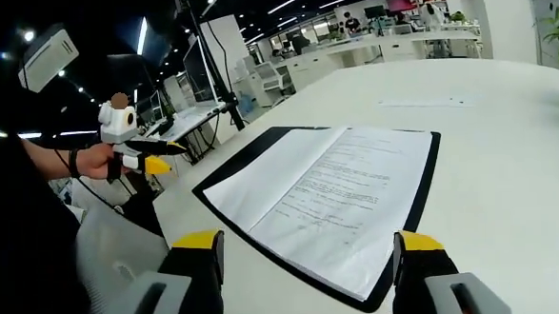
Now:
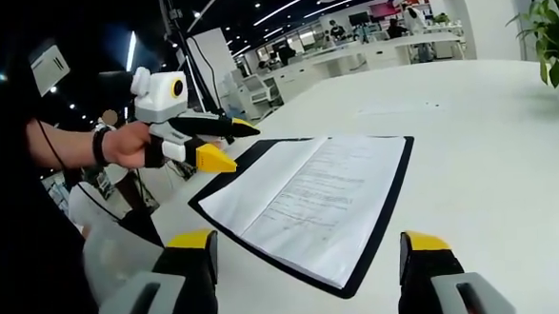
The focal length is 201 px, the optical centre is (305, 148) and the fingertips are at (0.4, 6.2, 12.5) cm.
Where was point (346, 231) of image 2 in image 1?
[372, 235]
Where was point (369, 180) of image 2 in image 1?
[394, 177]
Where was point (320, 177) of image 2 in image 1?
[340, 171]
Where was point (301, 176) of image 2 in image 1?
[318, 168]
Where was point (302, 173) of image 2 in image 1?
[319, 165]
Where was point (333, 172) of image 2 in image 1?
[355, 166]
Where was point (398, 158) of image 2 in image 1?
[426, 154]
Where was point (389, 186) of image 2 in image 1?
[417, 185]
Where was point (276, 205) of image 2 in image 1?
[290, 199]
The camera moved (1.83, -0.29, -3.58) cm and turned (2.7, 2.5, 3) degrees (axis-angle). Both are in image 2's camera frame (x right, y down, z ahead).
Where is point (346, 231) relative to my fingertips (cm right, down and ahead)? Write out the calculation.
In image 1: (372, 235)
Lens distortion: too large to triangulate
Estimated depth ≈ 23.1 cm
Right of the camera ≈ 5.2 cm
Down from the camera ≈ 10.4 cm
Offset = (right, down, depth) − fingertips = (5.2, 10.4, 23.1) − (0.4, 6.2, 12.5) = (4.8, 4.2, 10.6) cm
Between the fingers? no
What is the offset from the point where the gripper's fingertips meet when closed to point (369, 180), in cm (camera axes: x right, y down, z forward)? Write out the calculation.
In image 1: (394, 177)
Lens distortion: too large to triangulate
Estimated depth ≈ 30.3 cm
Right of the camera ≈ 10.1 cm
Down from the camera ≈ 5.1 cm
Offset = (right, down, depth) − fingertips = (10.1, 5.1, 30.3) − (0.4, 6.2, 12.5) = (9.7, -1.1, 17.8) cm
Between the fingers? no
